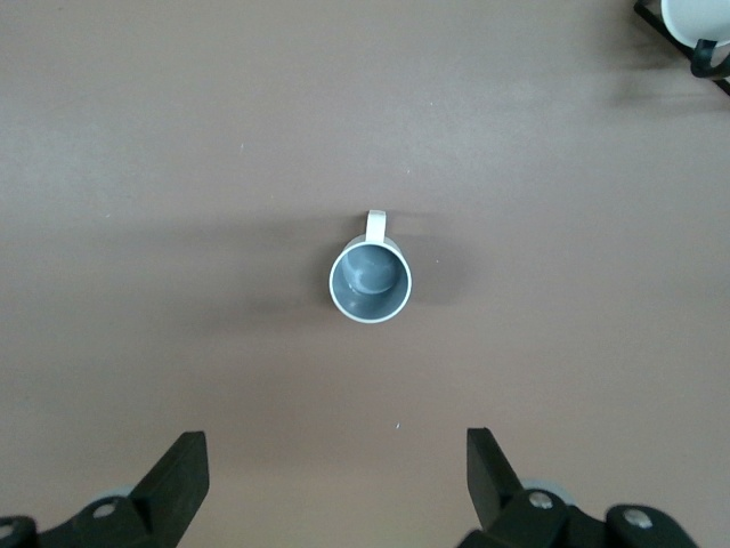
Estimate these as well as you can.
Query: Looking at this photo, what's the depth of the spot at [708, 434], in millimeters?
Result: 573 millimeters
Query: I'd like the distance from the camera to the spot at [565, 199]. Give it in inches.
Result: 20.1 inches
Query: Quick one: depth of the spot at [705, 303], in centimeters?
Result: 53.3 centimeters
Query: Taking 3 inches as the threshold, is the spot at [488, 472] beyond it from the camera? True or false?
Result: true
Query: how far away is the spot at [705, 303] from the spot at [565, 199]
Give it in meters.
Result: 0.221 meters
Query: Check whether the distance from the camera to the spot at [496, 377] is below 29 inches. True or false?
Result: true
